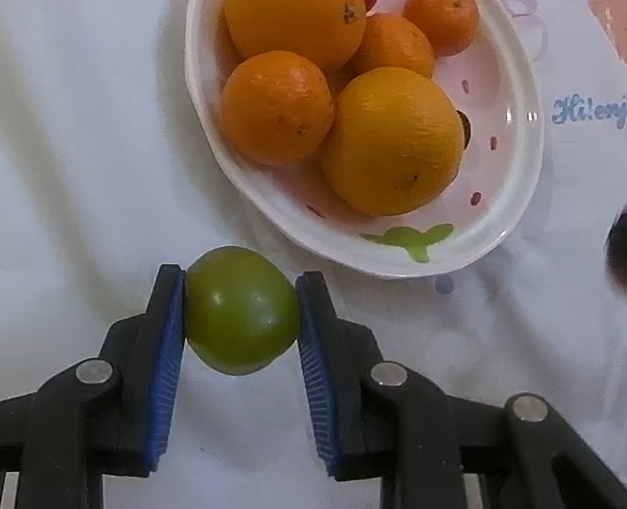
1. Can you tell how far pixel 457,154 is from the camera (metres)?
0.188 metres
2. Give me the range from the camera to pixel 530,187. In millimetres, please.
231 millimetres
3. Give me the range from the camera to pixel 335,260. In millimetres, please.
183 millimetres
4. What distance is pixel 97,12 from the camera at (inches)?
6.5 inches
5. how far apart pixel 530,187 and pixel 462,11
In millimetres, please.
98 millimetres
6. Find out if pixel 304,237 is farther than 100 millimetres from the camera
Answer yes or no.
Yes
